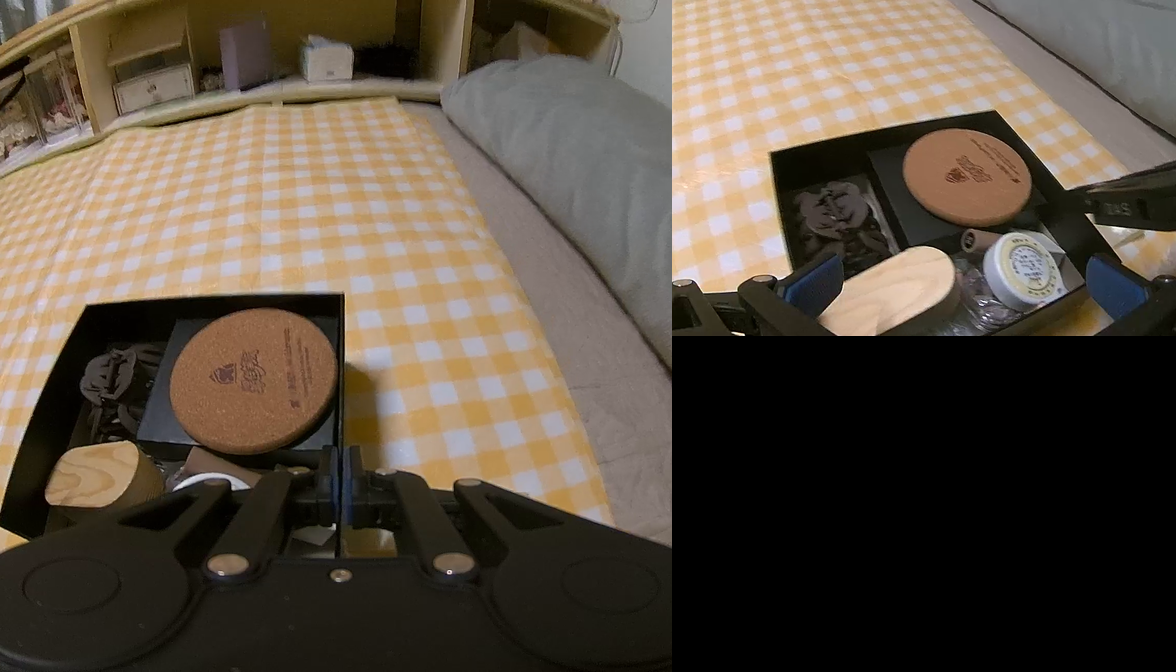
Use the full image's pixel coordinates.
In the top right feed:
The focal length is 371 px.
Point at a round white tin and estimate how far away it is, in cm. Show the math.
Location: (1023, 266)
Edges: (1001, 235), (1040, 307)
Span in pixels = sqrt((1040 - 1001)^2 + (307 - 235)^2) = 82 px
Actual span ≈ 5.1 cm
Distance from the camera = focal length * actual span / span in pixels = 371 * 5.1 / 82 = 23.1 cm
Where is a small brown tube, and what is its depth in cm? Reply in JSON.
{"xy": [980, 236], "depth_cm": 24.1}
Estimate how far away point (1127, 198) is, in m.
0.164
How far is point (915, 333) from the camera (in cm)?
19.7
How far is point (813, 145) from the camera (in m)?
0.257
